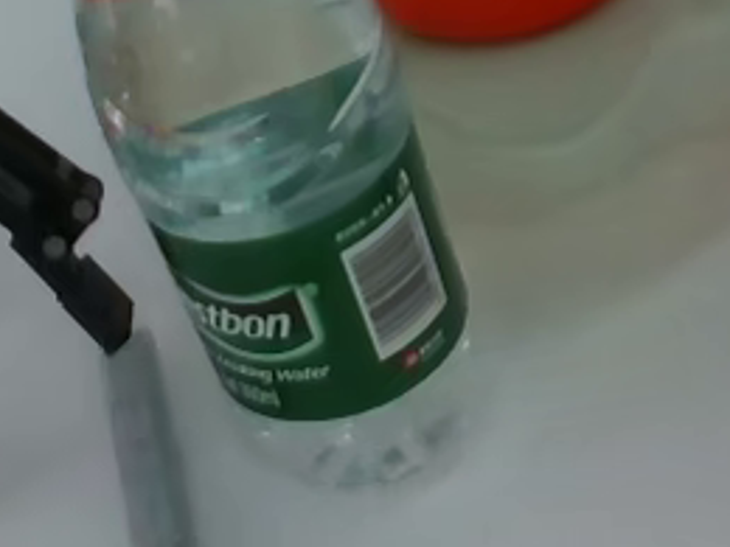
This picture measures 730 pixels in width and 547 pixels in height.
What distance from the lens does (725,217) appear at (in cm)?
39.9

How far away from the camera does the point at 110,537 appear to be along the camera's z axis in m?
0.377

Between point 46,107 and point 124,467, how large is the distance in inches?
6.51

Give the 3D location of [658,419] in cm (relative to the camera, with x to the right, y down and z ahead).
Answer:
(6.1, 3.1, 36.1)

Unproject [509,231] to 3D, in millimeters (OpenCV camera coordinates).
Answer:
(35, -10, 415)

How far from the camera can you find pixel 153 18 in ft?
0.973

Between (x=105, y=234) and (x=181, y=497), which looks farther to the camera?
(x=105, y=234)

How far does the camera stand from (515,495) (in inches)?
14.02

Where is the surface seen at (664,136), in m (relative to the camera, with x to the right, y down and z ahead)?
(0.074, -0.034, 0.424)

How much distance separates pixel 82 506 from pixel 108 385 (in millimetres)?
34

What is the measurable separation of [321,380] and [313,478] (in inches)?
1.54

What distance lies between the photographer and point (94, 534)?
1.242ft

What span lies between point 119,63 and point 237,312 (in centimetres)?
5.6

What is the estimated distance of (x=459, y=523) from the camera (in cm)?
35.4

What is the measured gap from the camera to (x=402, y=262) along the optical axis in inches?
12.92

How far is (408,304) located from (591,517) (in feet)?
0.191

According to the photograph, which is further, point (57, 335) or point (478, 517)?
point (57, 335)

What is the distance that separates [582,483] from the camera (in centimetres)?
35.4

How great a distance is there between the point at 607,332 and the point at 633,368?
0.013 m

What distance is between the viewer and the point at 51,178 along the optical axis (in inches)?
13.76
